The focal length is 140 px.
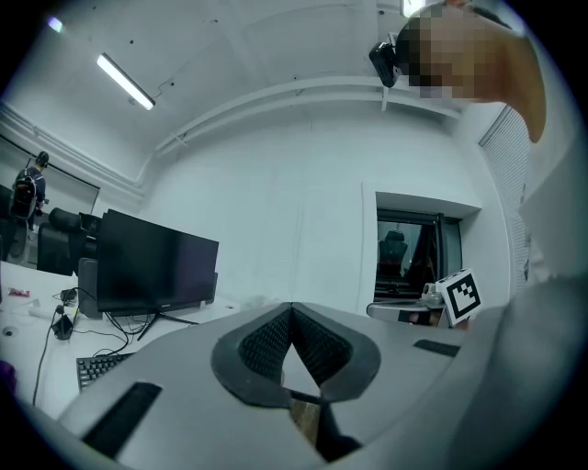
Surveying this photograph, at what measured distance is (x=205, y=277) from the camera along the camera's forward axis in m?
0.703

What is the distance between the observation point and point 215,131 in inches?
75.48

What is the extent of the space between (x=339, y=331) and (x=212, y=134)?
3.028 metres

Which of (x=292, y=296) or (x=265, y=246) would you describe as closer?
(x=292, y=296)

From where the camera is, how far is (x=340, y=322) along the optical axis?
7.3cm

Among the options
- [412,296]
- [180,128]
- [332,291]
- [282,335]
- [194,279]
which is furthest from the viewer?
[180,128]

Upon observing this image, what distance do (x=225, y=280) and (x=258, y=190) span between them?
918mm

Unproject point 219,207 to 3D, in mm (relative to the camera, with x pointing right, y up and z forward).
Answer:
(-809, 320, 1425)

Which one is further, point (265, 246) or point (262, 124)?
point (262, 124)

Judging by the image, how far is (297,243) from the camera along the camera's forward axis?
1.071 meters

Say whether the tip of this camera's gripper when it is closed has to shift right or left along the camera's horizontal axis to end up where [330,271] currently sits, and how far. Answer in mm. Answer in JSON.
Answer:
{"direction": "right", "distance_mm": 265}

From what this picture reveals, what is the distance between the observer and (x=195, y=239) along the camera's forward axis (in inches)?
25.12

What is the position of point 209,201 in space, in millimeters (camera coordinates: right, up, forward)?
(-980, 411, 1497)

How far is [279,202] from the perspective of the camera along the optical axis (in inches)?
47.40

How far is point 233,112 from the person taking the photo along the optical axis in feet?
4.476

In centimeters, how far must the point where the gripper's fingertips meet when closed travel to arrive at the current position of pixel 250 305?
82.1

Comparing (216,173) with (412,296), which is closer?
(412,296)

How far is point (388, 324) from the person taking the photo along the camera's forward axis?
6.4 centimetres

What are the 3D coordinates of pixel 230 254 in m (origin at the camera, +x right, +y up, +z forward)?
(-0.579, -0.180, 1.233)

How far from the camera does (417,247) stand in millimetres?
1151

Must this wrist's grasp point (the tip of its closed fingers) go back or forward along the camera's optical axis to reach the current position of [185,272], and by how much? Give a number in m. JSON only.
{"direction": "forward", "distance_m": 0.466}

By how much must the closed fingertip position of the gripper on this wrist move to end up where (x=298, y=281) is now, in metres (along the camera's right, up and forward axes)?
(0.039, -0.287, 0.890)

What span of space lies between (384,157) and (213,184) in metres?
1.900

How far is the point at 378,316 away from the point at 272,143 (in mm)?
1773

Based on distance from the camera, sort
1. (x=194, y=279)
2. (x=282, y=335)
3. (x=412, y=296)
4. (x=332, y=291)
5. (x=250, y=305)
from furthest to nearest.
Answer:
(x=412, y=296) > (x=332, y=291) > (x=250, y=305) > (x=194, y=279) > (x=282, y=335)

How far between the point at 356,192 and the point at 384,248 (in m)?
0.671

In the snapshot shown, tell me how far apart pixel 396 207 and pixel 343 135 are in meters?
0.893
